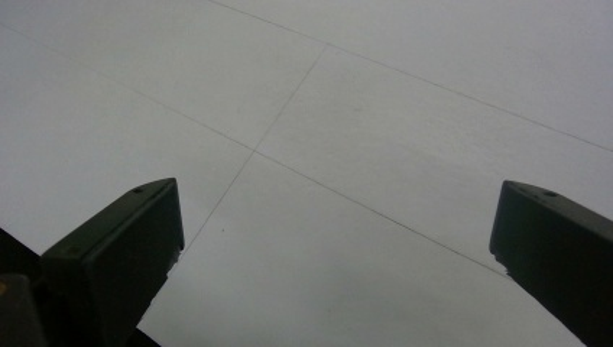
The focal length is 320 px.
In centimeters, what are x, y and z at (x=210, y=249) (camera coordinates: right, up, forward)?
(-5.1, -4.1, 16.8)

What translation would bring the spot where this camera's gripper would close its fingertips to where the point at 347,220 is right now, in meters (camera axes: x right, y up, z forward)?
(0.014, -0.019, 0.057)

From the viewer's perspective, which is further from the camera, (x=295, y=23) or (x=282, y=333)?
(x=295, y=23)

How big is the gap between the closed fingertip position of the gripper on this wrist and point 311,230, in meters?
0.06

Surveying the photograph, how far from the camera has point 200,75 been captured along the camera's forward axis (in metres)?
0.21

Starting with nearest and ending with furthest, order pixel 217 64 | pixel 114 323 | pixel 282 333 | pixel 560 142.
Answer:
pixel 114 323 → pixel 282 333 → pixel 560 142 → pixel 217 64

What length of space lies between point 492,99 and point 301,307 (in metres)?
0.17

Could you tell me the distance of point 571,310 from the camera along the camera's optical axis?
0.06 metres

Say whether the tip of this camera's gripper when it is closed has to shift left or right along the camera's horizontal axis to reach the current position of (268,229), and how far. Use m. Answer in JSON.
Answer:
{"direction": "left", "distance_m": 0.029}

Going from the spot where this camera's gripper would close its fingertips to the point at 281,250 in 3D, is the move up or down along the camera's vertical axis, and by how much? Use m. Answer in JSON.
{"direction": "down", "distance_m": 0.034}

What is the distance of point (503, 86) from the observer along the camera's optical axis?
0.636ft

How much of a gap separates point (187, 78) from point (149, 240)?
164 mm

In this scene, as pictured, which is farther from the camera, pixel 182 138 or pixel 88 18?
pixel 88 18

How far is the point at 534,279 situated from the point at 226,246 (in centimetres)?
13.6

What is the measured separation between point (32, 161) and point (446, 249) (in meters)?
0.25

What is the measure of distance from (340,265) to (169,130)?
132 millimetres

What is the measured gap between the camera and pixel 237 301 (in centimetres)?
15.7

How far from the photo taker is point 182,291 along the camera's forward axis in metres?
0.16

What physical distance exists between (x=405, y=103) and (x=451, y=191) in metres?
0.06

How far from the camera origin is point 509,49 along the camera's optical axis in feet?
0.67

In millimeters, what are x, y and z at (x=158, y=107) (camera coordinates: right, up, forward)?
(-96, 43, 205)

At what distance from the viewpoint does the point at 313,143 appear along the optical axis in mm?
188

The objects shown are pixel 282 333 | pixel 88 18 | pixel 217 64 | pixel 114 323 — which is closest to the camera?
pixel 114 323

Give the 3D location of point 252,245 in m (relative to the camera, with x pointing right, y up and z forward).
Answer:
(-0.029, -0.038, 0.167)

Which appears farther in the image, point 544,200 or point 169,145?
point 169,145

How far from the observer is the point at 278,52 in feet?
0.71

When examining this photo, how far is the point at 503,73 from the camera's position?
0.648 ft
